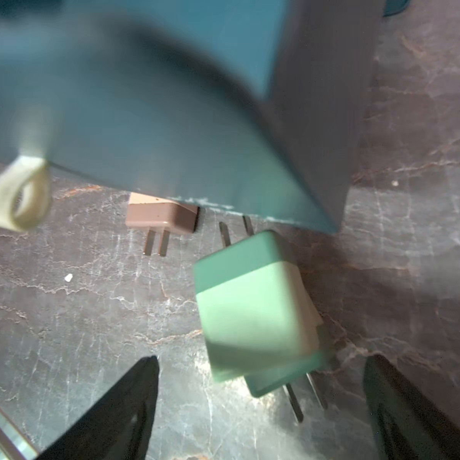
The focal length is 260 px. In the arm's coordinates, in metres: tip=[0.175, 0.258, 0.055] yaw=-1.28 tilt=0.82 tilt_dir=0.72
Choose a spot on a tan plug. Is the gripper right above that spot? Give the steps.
Tan plug: at (160, 215)
Spot straight below the gripper: (295, 352)
Gap right in the image ≈ -0.074 m
Gap up in the image ≈ 0.070 m
Image right, in the arm's axes = (cos(yaw), sin(yaw)) = (cos(-1.28), sin(-1.28)) = (0.287, -0.958)
Image up, in the arm's axes = (-sin(yaw), cos(yaw)) = (0.958, 0.287)
Move = gap right × image right + gap up × image up = -0.074 × (0.287, -0.958) + 0.070 × (0.958, 0.287) = (0.046, 0.091) m
Target = tip + move = (0.175, 0.258) + (0.046, 0.091) = (0.221, 0.349) m
Length of the move = √(0.046² + 0.091²) = 0.102 m
Lined up (within 0.02 m)? 0.102 ≥ 0.02, so no
